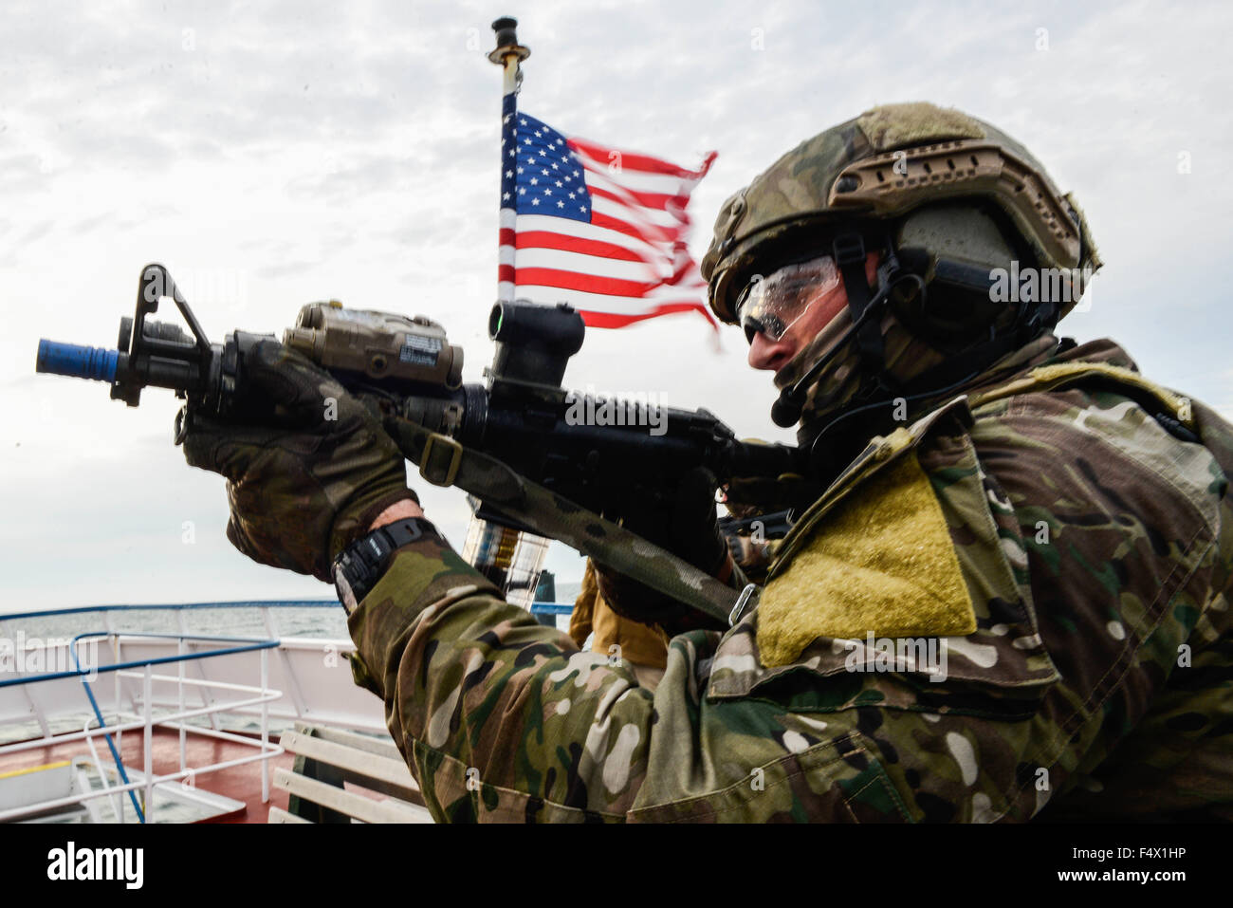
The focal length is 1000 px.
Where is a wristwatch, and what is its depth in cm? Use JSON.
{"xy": [374, 558], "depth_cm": 62.6}
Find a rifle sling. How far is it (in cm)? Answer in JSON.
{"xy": [565, 520], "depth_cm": 79.1}
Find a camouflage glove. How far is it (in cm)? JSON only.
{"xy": [297, 463], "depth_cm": 67.2}
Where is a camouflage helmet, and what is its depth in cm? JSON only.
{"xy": [891, 192], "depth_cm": 68.4}
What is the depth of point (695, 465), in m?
0.885
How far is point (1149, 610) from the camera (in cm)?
49.8
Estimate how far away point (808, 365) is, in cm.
70.9
